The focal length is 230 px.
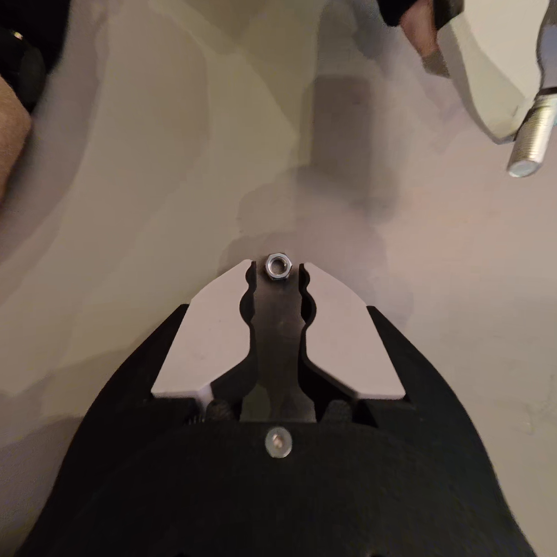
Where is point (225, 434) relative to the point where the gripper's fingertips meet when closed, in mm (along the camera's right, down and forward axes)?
(-12, 42, -94)

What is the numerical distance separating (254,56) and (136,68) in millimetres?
80

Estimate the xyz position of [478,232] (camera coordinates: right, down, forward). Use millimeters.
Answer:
(136, -31, 159)

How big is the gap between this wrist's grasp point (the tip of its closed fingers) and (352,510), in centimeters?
11.5

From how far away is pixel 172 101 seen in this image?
0.156 meters

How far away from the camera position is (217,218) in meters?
0.152

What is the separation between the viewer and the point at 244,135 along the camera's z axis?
157 mm

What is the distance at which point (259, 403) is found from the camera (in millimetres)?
145

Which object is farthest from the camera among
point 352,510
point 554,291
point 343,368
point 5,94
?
point 554,291

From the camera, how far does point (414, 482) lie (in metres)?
0.045

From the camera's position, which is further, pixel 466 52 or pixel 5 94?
pixel 5 94

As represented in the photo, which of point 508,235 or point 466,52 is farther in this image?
point 508,235

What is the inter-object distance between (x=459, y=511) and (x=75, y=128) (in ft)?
0.793

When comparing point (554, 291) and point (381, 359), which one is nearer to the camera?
point (381, 359)

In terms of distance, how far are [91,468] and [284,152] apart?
0.171 metres

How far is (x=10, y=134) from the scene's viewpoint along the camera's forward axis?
132mm

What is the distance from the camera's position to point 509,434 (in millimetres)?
150

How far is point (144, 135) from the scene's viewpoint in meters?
0.154

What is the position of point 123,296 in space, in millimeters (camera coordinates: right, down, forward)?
(-97, 11, 146)

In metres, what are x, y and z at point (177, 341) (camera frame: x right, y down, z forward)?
(-0.034, 0.021, 0.078)

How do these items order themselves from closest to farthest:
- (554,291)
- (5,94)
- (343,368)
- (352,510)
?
(352,510), (343,368), (5,94), (554,291)

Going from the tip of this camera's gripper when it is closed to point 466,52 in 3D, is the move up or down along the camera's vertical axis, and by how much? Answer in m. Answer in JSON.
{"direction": "up", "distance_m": 0.075}

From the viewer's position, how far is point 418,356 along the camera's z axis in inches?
2.92

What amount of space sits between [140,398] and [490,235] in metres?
0.214

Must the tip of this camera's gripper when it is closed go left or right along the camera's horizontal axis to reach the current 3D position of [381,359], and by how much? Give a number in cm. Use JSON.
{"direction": "right", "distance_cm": 3.1}

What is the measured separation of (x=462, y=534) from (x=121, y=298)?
6.70 inches

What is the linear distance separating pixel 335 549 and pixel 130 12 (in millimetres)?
278
